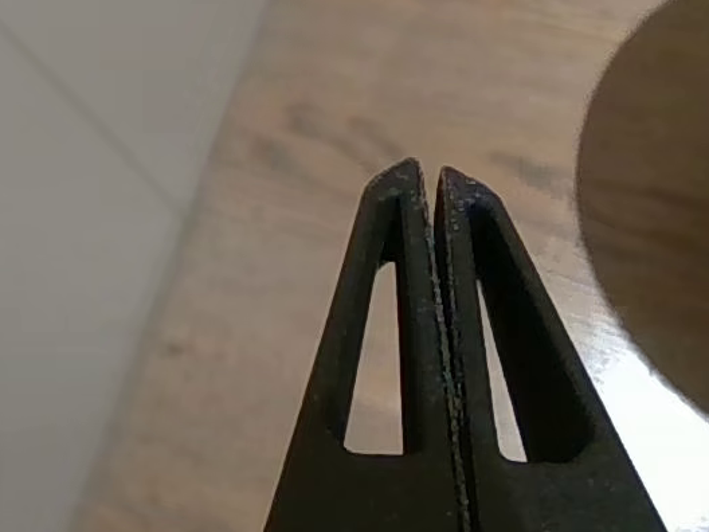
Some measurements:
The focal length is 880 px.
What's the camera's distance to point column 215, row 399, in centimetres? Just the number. 75.1
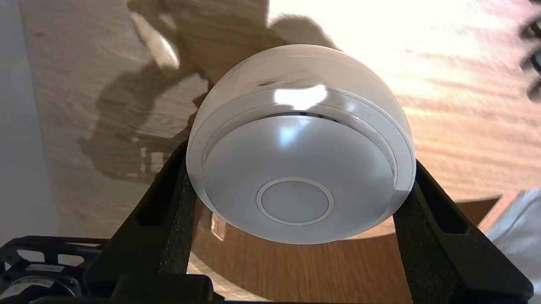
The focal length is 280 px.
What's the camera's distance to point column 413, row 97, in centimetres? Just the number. 18.4
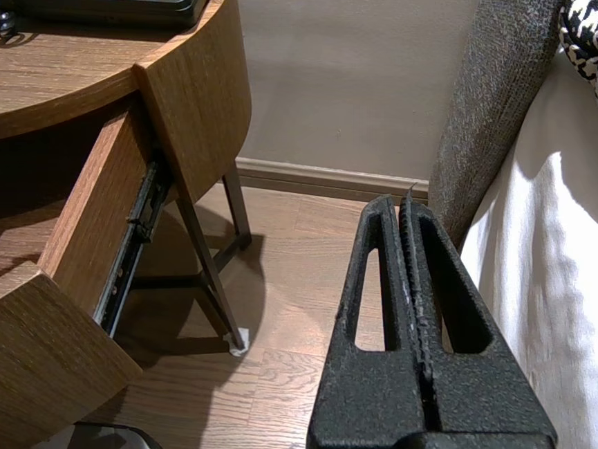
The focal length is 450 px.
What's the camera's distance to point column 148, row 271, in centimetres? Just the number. 88.7
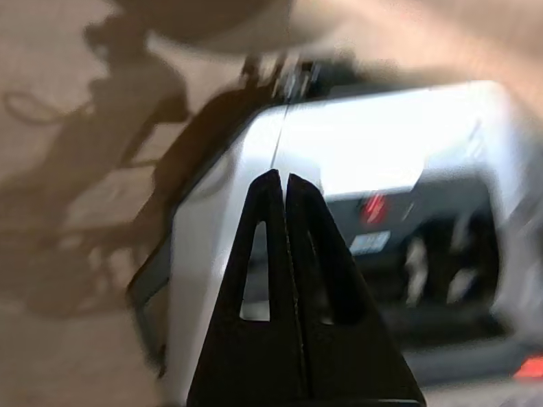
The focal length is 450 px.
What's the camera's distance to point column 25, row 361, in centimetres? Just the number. 95.4
